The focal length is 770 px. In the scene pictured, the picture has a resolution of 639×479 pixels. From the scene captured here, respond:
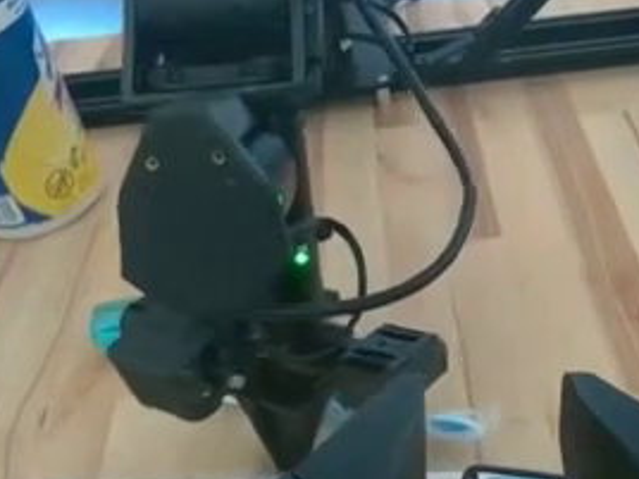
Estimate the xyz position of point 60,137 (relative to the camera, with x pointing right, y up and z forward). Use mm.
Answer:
(-194, 78, 625)

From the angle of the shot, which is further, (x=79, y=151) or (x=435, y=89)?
(x=435, y=89)

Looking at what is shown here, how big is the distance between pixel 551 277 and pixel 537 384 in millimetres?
93

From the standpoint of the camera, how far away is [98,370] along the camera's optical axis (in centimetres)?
52.6

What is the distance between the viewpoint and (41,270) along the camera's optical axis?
2.016ft

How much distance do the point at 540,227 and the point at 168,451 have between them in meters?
0.297

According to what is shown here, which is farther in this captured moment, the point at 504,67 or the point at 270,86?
the point at 504,67

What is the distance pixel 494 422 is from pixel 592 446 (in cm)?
36.9

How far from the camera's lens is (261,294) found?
296mm

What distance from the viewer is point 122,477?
0.461 metres

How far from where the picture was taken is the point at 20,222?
2.079ft

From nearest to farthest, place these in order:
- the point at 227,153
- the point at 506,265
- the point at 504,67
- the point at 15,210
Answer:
1. the point at 227,153
2. the point at 506,265
3. the point at 15,210
4. the point at 504,67

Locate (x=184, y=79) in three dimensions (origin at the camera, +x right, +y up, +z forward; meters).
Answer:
(-0.055, 0.066, 0.335)

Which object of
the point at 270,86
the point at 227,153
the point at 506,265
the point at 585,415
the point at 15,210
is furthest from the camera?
the point at 15,210

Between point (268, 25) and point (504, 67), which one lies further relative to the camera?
point (504, 67)

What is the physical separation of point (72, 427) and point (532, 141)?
40.8 cm

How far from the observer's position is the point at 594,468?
0.282ft

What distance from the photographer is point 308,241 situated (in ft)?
1.201

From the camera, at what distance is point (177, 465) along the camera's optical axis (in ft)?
1.507

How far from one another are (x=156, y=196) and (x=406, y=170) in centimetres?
37.5

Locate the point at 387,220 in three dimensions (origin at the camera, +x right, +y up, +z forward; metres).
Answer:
(0.054, 0.014, 0.591)

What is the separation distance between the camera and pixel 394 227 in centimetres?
58.3

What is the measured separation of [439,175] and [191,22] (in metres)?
0.329
